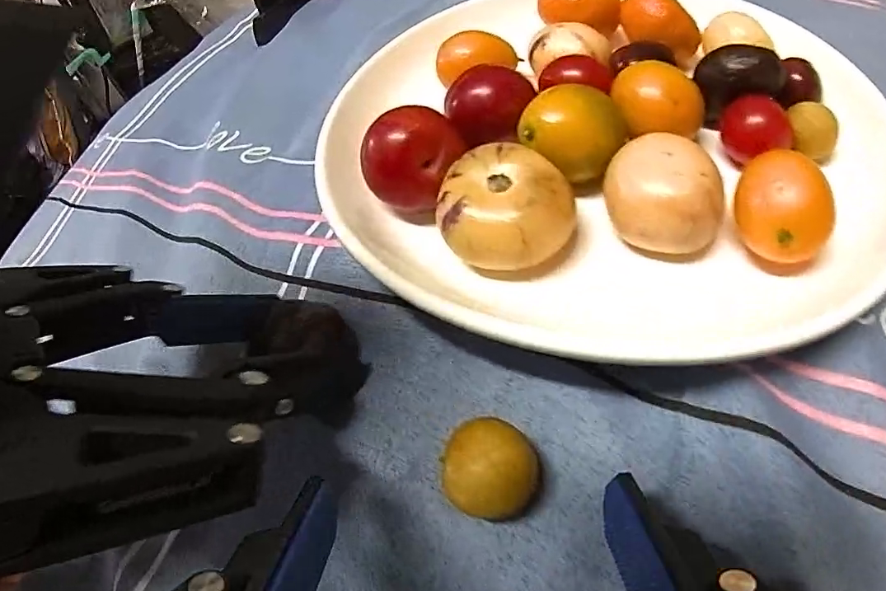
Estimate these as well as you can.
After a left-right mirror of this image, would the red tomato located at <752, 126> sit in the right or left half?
left

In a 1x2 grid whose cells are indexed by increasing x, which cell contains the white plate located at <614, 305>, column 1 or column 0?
column 1

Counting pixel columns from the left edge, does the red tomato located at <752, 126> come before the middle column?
no

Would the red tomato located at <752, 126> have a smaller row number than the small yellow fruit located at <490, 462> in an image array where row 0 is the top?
yes

